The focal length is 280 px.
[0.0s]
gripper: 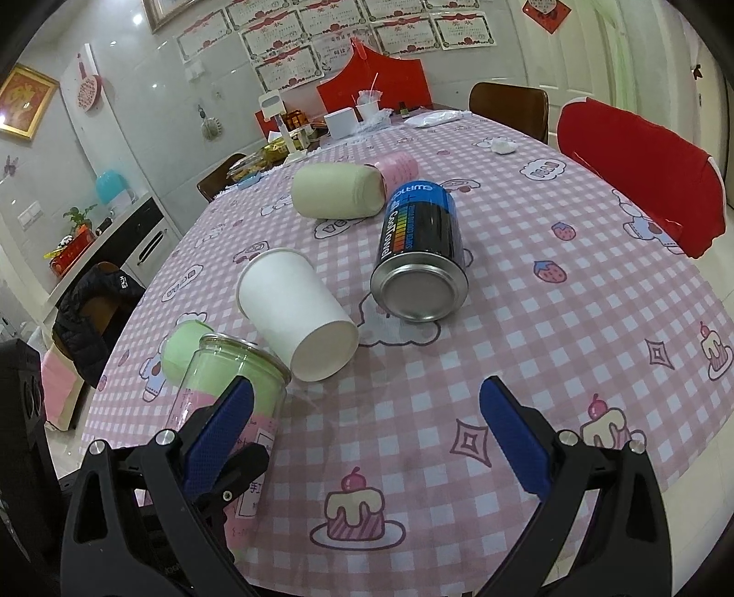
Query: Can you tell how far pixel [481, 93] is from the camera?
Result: 734 mm
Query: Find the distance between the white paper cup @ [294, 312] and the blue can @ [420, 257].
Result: 85 mm
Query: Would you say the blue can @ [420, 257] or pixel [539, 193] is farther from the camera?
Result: Pixel [539, 193]
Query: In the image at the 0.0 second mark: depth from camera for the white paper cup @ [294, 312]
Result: 175 mm
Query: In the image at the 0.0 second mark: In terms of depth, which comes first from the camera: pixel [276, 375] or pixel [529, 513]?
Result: Pixel [529, 513]
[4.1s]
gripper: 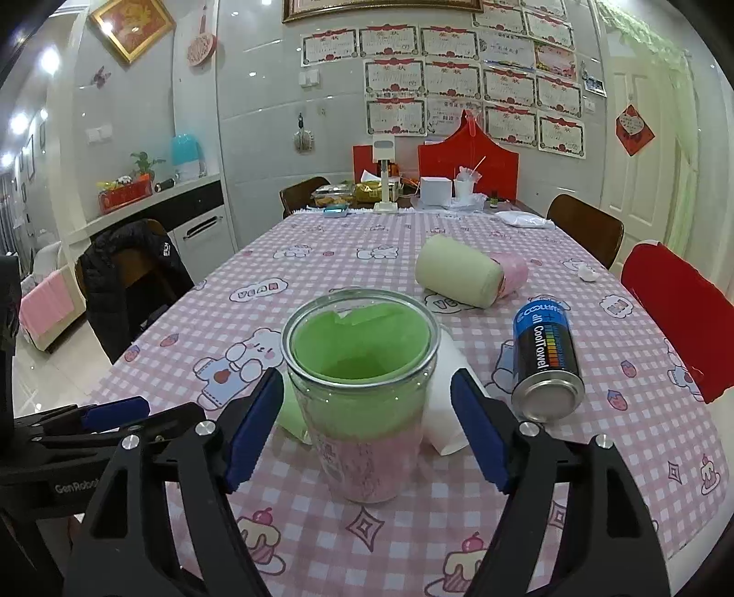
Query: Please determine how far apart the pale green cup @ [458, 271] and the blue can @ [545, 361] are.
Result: 178 mm
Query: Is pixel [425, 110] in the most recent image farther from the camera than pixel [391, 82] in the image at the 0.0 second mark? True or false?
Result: True
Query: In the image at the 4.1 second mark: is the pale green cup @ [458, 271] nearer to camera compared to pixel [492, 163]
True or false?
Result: True
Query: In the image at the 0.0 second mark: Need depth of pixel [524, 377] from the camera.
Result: 153 mm
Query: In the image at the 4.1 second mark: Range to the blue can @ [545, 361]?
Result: 184 mm
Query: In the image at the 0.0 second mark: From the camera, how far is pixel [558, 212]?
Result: 248 mm
